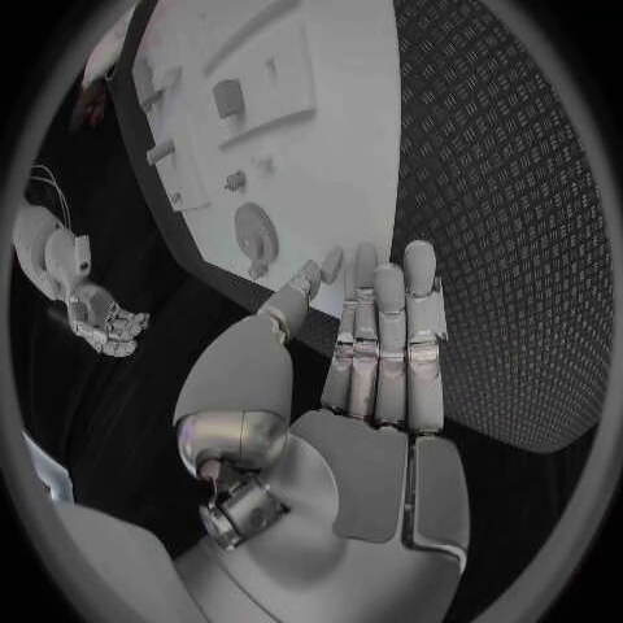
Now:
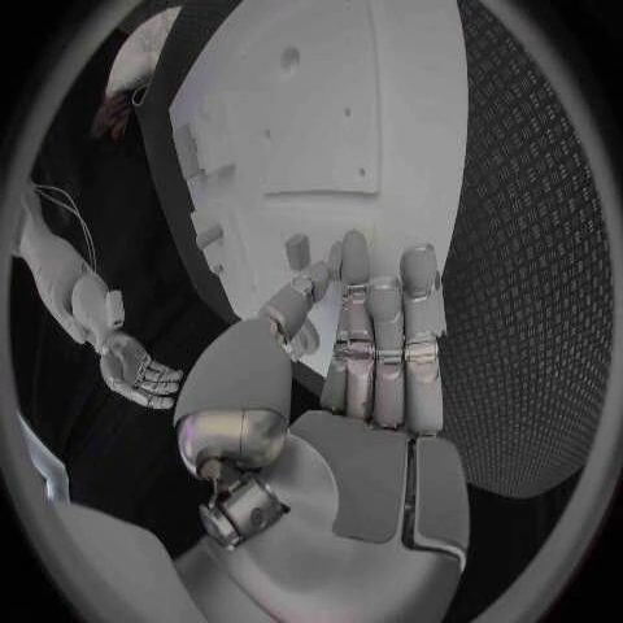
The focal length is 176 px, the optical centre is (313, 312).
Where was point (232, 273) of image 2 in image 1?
[186, 187]
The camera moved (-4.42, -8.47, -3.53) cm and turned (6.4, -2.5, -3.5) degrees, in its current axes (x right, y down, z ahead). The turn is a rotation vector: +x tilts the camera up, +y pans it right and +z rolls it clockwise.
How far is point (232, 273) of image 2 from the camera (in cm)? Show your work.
In image 1: (186, 187)
Lens distortion: too large to triangulate
Estimated depth ≈ 24.9 cm
